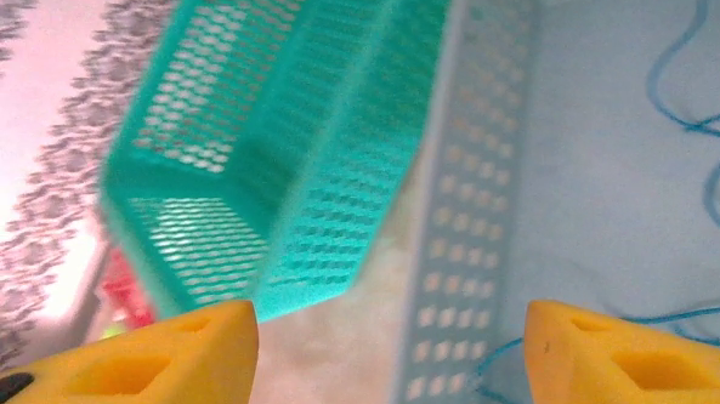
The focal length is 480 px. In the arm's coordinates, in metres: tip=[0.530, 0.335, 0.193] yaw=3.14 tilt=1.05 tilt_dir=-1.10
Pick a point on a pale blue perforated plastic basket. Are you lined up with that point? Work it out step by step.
Pale blue perforated plastic basket: pixel (562, 188)
Going straight down, the gripper lands at: (626, 345)
Gap right in the picture ≈ -0.016 m
Gap up in the picture ≈ 0.079 m
Picture right, in the arm's axes = (cos(yaw), sin(yaw)) = (cos(3.14), sin(3.14)) = (-1.000, 0.002)
Picture up, in the arm's axes = (-sin(yaw), cos(yaw)) = (-0.002, -1.000)
Move = gap right × picture right + gap up × picture up = -0.016 × (-1.000, 0.002) + 0.079 × (-0.002, -1.000) = (0.016, -0.079) m
New position = tip + move = (0.530, 0.335) + (0.016, -0.079) = (0.546, 0.256) m
Distance to move = √(0.016² + (-0.079)²) = 0.081 m
Lined up (within 0.02 m)? 0.081 ≥ 0.02, so no
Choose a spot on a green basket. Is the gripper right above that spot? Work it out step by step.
Green basket: pixel (265, 146)
Going straight down, the gripper lands at: (626, 345)
Gap right in the picture ≈ -0.275 m
Gap up in the picture ≈ 0.178 m
Picture right, in the arm's axes = (cos(yaw), sin(yaw)) = (cos(3.14), sin(3.14)) = (-1.000, 0.002)
Picture up, in the arm's axes = (-sin(yaw), cos(yaw)) = (-0.002, -1.000)
Move = gap right × picture right + gap up × picture up = -0.275 × (-1.000, 0.002) + 0.178 × (-0.002, -1.000) = (0.275, -0.179) m
New position = tip + move = (0.530, 0.335) + (0.275, -0.179) = (0.805, 0.156) m
Distance to move = √(0.275² + (-0.179)²) = 0.328 m
Lined up (within 0.02 m)? 0.328 ≥ 0.02, so no
